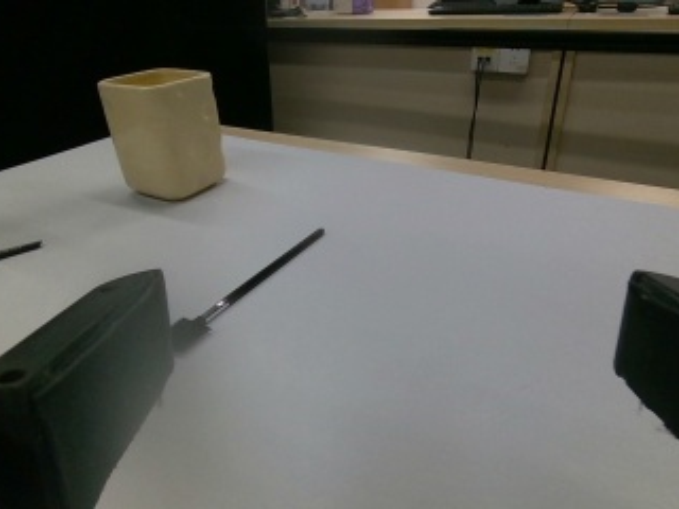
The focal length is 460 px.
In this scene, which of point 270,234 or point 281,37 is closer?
point 270,234

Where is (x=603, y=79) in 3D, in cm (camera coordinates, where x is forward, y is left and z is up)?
(126.9, -74.5, 49.4)

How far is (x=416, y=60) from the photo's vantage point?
1.47 metres

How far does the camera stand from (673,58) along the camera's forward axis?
1.18 m

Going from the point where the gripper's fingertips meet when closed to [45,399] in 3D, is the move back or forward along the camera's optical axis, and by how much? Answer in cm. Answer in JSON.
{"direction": "back", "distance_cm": 5.7}

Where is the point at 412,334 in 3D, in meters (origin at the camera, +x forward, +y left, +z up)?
(0.270, -0.043, -0.047)

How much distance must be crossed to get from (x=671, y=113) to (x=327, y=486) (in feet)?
4.83

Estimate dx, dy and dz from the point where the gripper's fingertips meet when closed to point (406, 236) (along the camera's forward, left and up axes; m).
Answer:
(0.260, -0.043, 0.021)

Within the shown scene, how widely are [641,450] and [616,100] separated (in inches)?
53.99

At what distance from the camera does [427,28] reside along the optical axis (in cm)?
122.3

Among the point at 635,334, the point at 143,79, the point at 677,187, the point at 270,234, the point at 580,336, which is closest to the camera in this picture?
the point at 635,334

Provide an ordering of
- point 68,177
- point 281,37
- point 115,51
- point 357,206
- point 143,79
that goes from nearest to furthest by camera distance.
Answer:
point 357,206 < point 143,79 < point 68,177 < point 115,51 < point 281,37

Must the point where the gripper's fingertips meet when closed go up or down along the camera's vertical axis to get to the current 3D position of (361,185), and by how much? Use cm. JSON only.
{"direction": "up", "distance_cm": 7.6}

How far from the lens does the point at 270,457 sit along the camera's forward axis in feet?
0.67

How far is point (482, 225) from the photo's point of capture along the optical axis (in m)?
0.38

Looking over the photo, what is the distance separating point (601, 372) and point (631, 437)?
0.04 metres

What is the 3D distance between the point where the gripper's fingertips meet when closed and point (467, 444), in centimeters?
12.9

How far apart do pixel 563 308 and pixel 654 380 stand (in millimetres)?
221

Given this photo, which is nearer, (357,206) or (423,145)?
(357,206)

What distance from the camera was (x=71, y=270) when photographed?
352 mm

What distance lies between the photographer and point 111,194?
481 millimetres

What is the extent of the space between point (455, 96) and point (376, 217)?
1216 millimetres

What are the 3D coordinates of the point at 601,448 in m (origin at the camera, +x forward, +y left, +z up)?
(0.197, -0.115, -0.085)

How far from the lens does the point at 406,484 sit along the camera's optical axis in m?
0.19

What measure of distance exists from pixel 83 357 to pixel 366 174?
447 millimetres

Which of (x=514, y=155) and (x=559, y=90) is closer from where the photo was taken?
(x=559, y=90)

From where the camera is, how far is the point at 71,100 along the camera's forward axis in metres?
0.95
